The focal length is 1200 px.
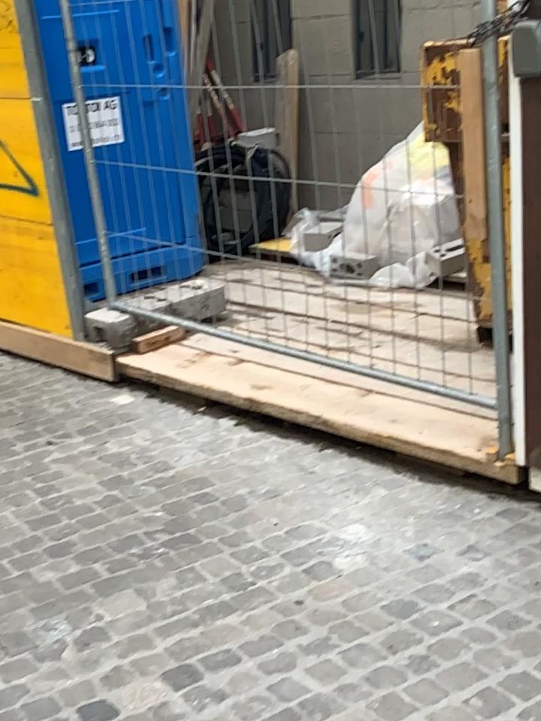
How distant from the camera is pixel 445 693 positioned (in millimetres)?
2586

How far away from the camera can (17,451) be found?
432 cm

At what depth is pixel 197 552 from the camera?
339cm

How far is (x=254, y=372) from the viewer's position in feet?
14.6

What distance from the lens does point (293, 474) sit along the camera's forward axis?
386 cm

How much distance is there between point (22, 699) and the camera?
2.74m

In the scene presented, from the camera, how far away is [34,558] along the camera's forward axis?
11.4ft

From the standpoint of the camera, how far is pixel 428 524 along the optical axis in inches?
134

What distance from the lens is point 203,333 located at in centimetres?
500

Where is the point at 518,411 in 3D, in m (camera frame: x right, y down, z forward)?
(0.72, 0.15, 3.45)
